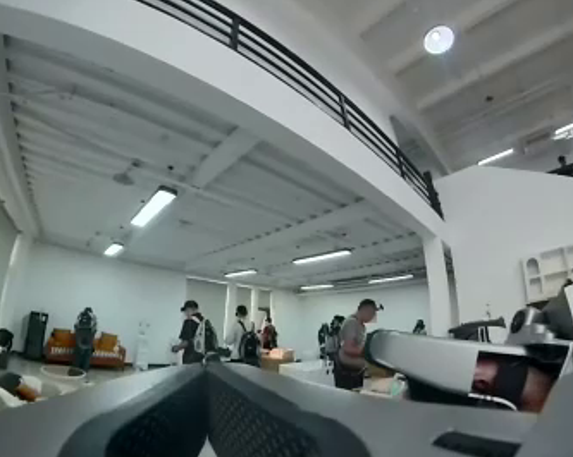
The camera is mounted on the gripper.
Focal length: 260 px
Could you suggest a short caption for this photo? People with backpacks at work in a bright, white-walled hall.
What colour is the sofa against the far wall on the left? The sofa is orange-brown.
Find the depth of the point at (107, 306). 4.87 m
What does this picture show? It shows a wide-angle view of a large white indoor space with a railed upper level, long ceiling lights, and several people standing around, some wearing caps and backpacks, with dark gripper parts in the foreground.
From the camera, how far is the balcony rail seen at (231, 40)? 1.82 m
